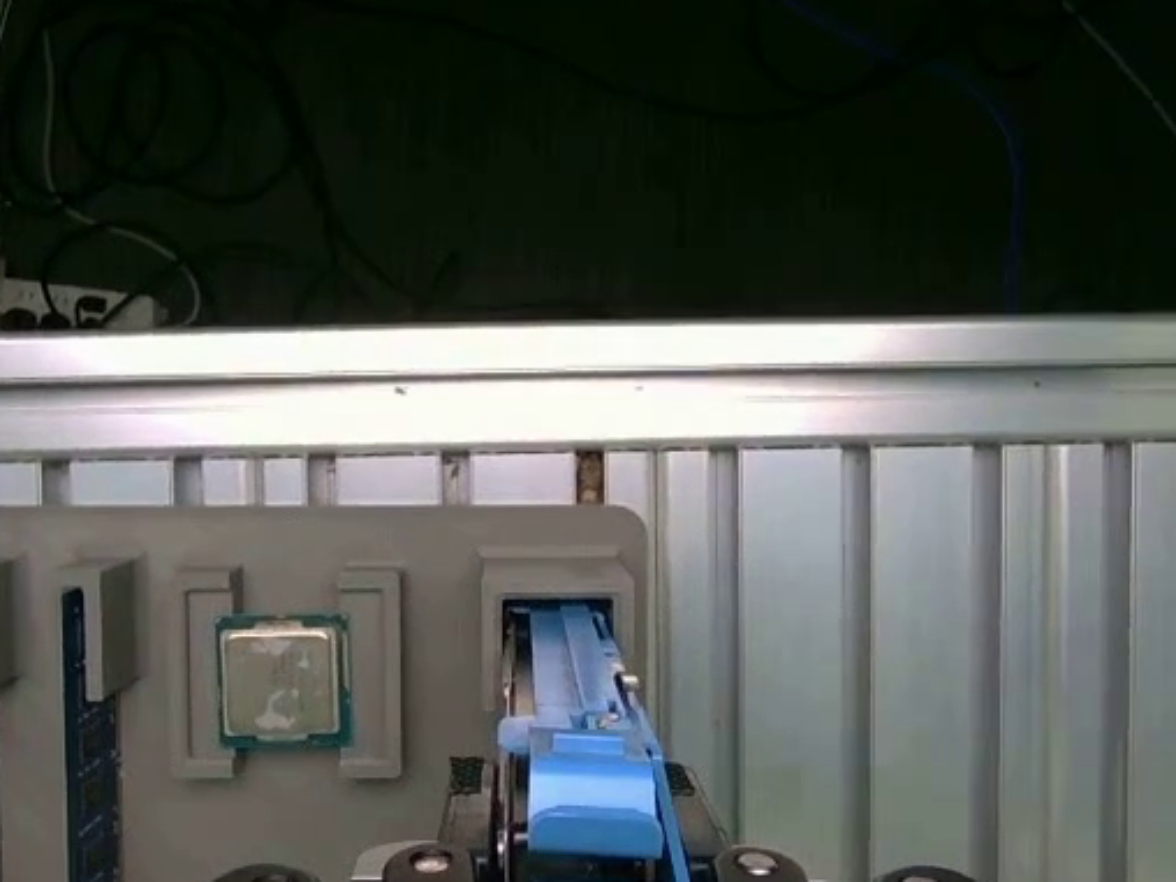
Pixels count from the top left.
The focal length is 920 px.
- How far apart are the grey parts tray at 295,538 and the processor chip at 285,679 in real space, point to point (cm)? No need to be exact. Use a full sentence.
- As the crow flies, the grey parts tray at 295,538 to the processor chip at 285,679 is 4 centimetres.
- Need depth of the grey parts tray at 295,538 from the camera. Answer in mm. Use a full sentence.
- The camera sees the grey parts tray at 295,538 at a depth of 264 millimetres.
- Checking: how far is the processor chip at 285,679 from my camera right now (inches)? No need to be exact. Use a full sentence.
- The range from the camera to the processor chip at 285,679 is 10 inches.
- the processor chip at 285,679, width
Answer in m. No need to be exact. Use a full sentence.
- Width-wise, the processor chip at 285,679 comes in at 0.04 metres.
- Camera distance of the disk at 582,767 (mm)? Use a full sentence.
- The camera sees the disk at 582,767 at a depth of 129 millimetres.
